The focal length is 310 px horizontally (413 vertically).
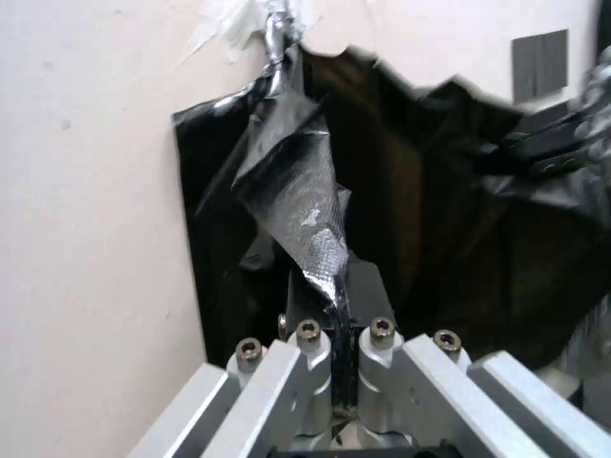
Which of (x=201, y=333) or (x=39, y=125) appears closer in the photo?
(x=39, y=125)

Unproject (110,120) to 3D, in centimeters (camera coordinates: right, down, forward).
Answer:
(-20.7, -9.1, 32.6)

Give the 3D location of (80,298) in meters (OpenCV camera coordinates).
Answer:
(-0.242, 0.052, 0.330)

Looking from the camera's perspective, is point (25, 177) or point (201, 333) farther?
point (201, 333)

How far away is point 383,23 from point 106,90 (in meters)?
0.344

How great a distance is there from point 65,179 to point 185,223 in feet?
0.397

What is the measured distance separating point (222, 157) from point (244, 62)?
0.089 meters

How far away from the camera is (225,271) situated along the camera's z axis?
0.378 m

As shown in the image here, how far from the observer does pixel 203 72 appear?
13.91 inches

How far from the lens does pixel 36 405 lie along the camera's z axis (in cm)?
32.2

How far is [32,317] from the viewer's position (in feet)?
1.029

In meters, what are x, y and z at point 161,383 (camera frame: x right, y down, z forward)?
(-0.174, 0.136, 0.373)

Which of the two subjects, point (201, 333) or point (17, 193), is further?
point (201, 333)

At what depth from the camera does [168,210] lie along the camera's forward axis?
14.06 inches

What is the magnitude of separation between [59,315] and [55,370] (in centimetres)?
4.5

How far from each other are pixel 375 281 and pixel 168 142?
301mm

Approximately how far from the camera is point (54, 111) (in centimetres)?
30.6

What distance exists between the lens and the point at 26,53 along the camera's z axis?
293 mm

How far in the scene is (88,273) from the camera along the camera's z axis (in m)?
0.331

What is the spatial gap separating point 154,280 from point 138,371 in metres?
0.083

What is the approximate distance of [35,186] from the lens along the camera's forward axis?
305 millimetres
